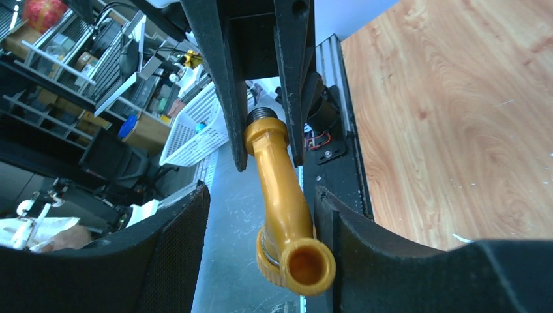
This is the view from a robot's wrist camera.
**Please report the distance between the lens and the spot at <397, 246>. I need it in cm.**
6.9

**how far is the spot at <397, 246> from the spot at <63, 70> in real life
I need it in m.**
4.724

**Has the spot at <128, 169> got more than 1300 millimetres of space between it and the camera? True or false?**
true

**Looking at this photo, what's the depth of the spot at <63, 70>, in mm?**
3681

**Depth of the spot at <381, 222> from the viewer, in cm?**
42.0

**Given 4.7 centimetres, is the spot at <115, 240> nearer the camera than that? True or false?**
false

